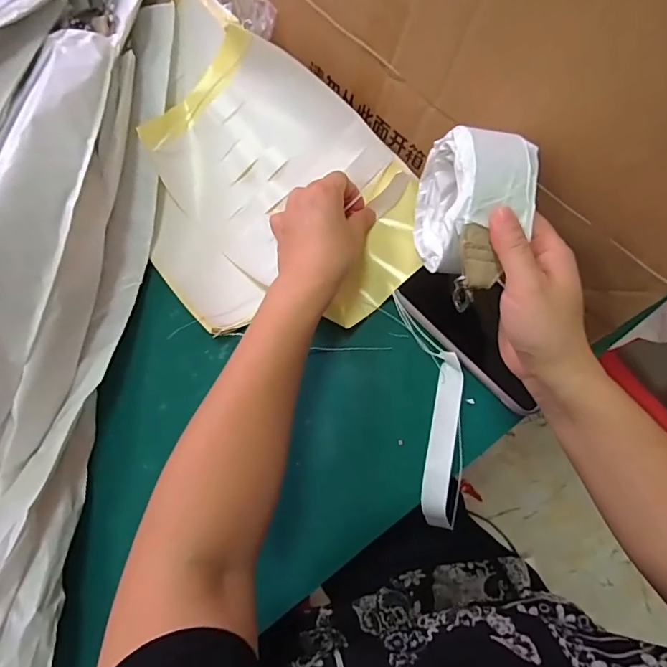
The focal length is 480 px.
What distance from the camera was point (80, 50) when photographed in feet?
1.31

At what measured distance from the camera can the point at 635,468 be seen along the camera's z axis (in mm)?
298

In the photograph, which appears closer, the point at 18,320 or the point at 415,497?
the point at 18,320

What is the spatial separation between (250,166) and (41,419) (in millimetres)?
286

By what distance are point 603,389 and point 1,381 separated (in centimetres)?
41.4

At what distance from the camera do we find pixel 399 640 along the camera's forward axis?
0.29 m

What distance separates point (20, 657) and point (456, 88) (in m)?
0.52

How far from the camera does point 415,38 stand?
0.36 meters

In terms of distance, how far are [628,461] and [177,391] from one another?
350 mm

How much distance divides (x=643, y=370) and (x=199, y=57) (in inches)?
48.63

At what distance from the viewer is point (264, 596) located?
367 millimetres

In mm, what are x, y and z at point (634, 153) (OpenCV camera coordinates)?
(198, -118, 313)

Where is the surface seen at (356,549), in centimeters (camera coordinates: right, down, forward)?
(1.9, 17.9, 39.4)

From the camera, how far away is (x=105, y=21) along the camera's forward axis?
42.9 cm

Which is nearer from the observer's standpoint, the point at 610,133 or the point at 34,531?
the point at 610,133

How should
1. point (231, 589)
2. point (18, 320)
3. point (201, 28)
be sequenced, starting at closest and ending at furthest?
point (231, 589) → point (18, 320) → point (201, 28)

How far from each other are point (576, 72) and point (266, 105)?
258mm

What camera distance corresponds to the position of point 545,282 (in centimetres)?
28.8

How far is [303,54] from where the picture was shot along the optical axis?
44.7 centimetres

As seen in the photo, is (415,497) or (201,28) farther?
(201,28)

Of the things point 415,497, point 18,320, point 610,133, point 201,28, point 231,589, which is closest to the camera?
point 231,589

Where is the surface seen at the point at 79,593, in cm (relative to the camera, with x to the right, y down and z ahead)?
(-20.2, 20.7, 37.8)

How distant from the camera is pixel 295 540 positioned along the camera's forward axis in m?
0.39
